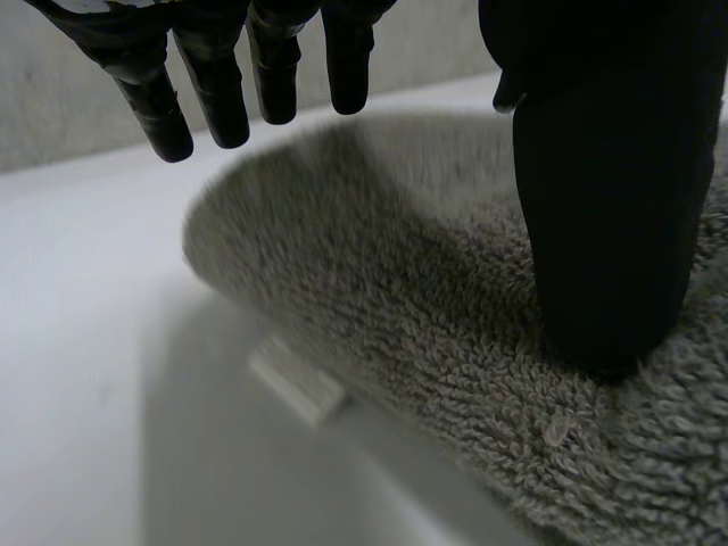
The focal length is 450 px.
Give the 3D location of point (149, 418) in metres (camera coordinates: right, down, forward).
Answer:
(-0.136, 0.089, 0.280)

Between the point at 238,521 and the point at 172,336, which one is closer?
the point at 238,521

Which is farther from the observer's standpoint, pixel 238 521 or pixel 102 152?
pixel 102 152

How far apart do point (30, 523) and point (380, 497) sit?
18.4 cm

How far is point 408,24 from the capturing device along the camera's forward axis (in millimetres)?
688

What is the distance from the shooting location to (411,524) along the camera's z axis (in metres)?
0.233

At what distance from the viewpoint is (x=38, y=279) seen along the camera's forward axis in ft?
1.247

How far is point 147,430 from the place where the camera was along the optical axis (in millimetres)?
274

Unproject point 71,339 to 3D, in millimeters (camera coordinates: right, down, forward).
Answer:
(-218, 47, 329)

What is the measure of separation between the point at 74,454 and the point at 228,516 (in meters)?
0.105

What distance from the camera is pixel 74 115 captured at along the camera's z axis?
548 mm

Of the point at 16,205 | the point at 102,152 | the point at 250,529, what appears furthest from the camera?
the point at 102,152

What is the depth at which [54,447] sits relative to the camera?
0.265 metres

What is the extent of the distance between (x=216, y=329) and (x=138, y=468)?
4.30 inches

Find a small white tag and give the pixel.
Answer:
(297,382)

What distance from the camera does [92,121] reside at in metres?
0.559

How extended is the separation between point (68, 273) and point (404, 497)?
337 mm

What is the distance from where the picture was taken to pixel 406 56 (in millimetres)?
708
